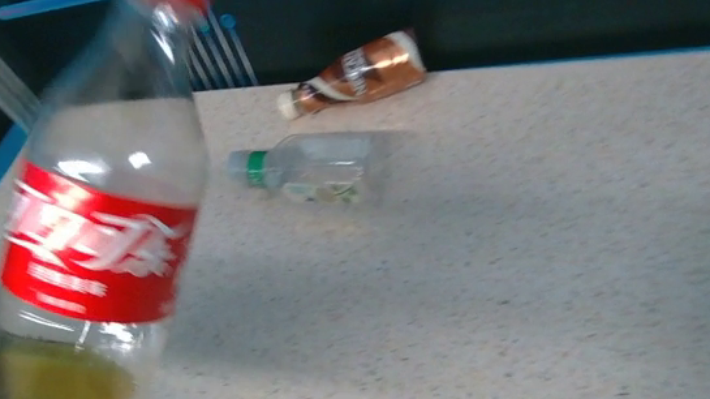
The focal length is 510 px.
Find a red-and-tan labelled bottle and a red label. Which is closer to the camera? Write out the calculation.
Red-and-tan labelled bottle: pixel (375, 71), depth: about 53.3 cm
Red label: pixel (94, 256), depth: about 17.2 cm
Compare the depths: 17.2 < 53.3
Answer: red label
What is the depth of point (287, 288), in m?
0.48
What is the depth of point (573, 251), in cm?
41.3
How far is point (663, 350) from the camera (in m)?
0.35
